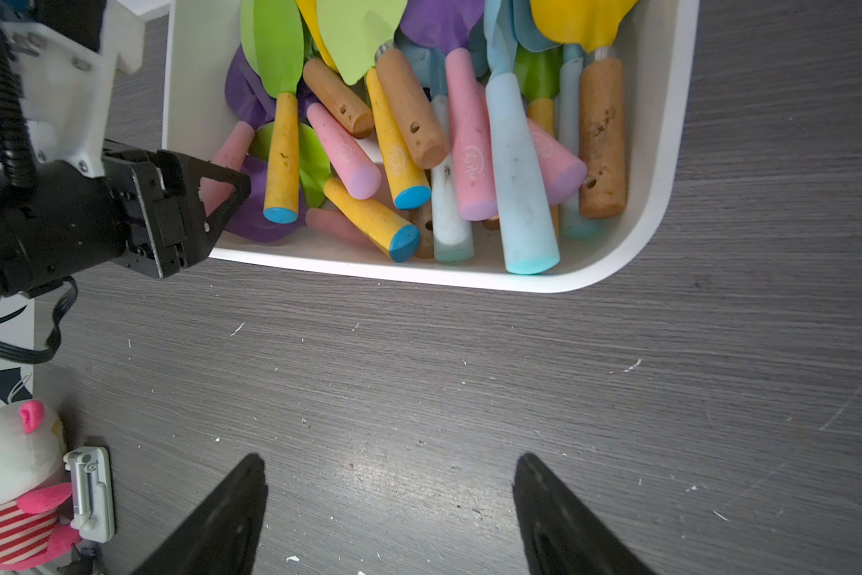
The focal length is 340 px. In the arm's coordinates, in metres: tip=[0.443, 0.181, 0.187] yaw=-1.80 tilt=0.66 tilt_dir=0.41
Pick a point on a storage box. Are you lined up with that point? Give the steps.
Storage box: at (658, 30)
Where the gripper would land if it went straight down: (493, 362)
Offset right in the picture ≈ 0.089 m
Offset up in the picture ≈ 0.165 m
Picture right, in the arm's axes = (cos(yaw), sin(yaw)) = (cos(-1.80), sin(-1.80)) = (-0.227, -0.974)
Picture up, in the arm's axes = (-sin(yaw), cos(yaw)) = (0.974, -0.227)
Move = offset right × picture right + offset up × picture up = 0.089 × (-0.227, -0.974) + 0.165 × (0.974, -0.227) = (0.141, -0.124) m
New position = tip + move = (0.443, 0.181) + (0.141, -0.124) = (0.584, 0.057) m
Length of the move = √(0.141² + (-0.124)²) = 0.188 m
Lined up (within 0.02 m)? 0.188 ≥ 0.02, so no
